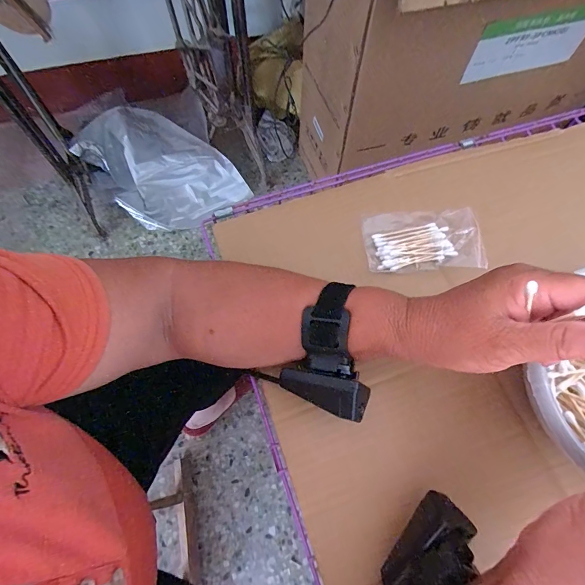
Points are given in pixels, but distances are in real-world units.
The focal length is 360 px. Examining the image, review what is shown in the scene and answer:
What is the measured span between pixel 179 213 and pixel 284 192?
27.46 inches

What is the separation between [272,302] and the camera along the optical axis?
28.5 cm

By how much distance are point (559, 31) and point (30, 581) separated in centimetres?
110.7

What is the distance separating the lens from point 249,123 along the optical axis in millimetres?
1024

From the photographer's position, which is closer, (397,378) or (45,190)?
(397,378)

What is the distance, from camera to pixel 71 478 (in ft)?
0.807

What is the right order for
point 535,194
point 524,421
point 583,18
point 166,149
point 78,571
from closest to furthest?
1. point 78,571
2. point 524,421
3. point 535,194
4. point 583,18
5. point 166,149

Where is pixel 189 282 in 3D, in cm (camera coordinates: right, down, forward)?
(-8.6, -0.8, 29.9)

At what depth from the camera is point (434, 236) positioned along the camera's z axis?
0.368 metres

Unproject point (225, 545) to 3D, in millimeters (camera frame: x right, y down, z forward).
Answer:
(-142, 533, 753)

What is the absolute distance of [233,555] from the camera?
0.746 m

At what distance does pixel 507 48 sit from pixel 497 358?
2.621 feet

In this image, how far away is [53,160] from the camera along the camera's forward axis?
93.4 cm

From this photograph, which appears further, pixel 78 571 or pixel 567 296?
pixel 78 571

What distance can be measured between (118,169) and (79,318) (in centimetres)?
84.8

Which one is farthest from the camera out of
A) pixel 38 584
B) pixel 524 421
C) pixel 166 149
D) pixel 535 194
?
pixel 166 149

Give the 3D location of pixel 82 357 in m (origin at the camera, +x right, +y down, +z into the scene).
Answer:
(-0.140, 0.044, 0.238)

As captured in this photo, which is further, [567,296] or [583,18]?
[583,18]

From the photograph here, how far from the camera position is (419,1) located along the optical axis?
0.513 meters

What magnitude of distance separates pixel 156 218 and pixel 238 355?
32.37 inches

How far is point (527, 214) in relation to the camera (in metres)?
0.402

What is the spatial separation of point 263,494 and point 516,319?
74.8cm

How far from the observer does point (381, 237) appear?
372 millimetres
